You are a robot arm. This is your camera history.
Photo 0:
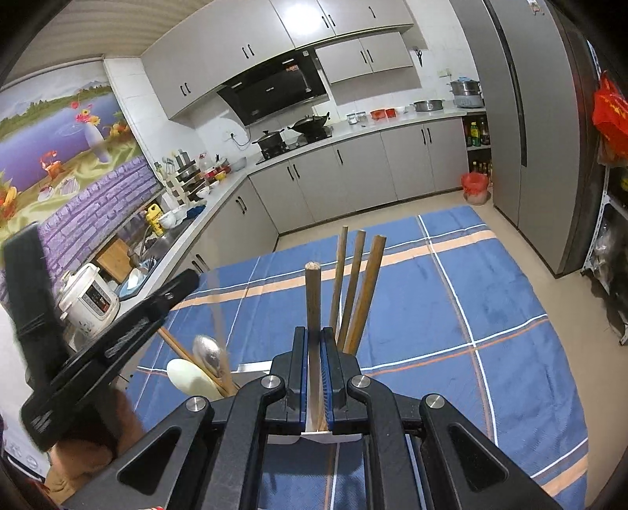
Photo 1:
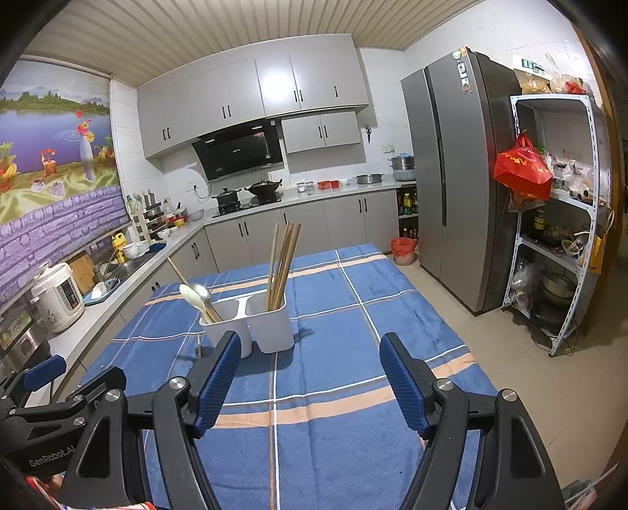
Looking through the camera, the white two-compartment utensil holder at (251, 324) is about 378 mm away.
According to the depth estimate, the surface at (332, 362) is 372 mm from the camera.
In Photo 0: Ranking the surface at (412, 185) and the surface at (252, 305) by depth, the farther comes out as the surface at (412, 185).
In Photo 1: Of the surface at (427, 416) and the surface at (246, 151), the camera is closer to the surface at (427, 416).
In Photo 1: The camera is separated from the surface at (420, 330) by 394 mm.
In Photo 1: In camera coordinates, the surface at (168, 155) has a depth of 2256 mm.
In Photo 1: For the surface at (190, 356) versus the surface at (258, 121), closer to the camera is the surface at (190, 356).
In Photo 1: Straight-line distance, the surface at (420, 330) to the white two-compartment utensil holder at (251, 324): 294 mm.
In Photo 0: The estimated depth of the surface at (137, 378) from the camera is 424 mm.
